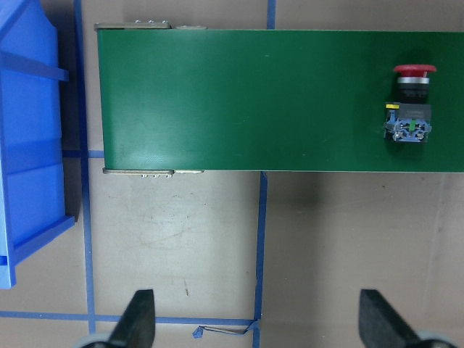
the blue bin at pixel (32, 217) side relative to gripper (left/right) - left
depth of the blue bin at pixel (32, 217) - 0.379 meters
